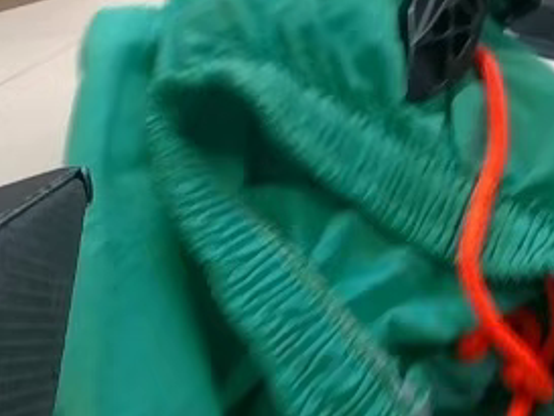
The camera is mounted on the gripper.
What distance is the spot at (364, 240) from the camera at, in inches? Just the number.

7.4

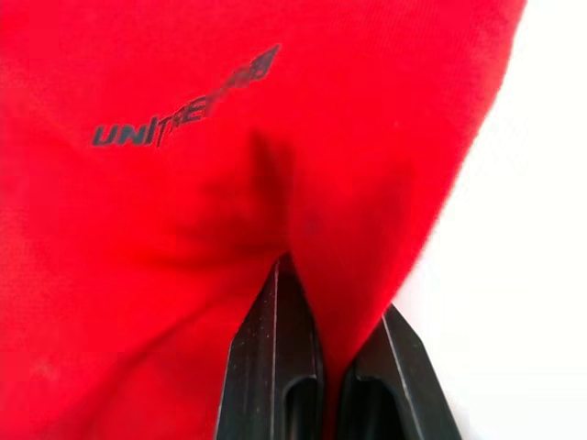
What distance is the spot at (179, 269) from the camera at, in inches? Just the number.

4.2

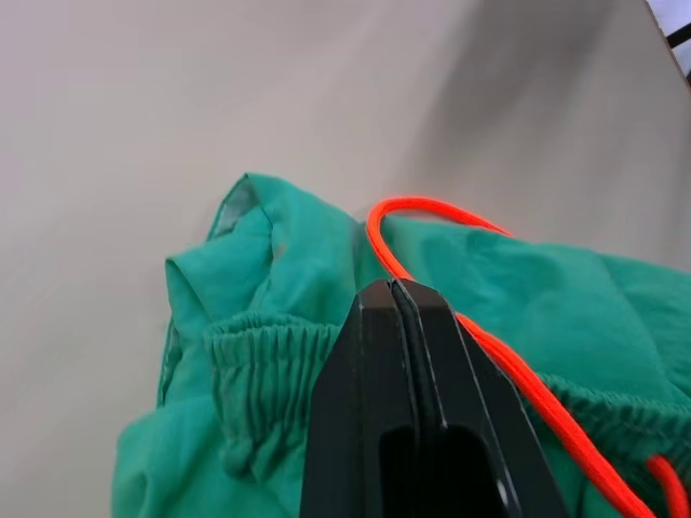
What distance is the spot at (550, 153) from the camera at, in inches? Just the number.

7.9

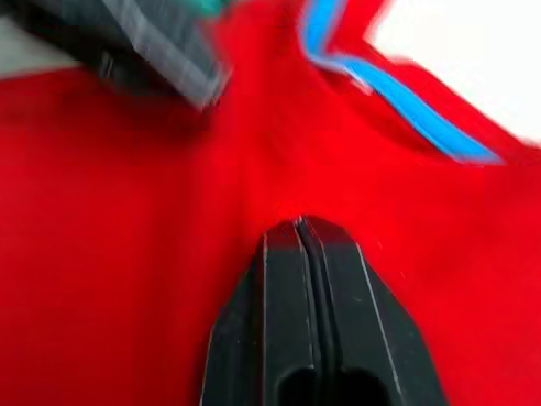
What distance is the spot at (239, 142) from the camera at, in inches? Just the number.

4.4

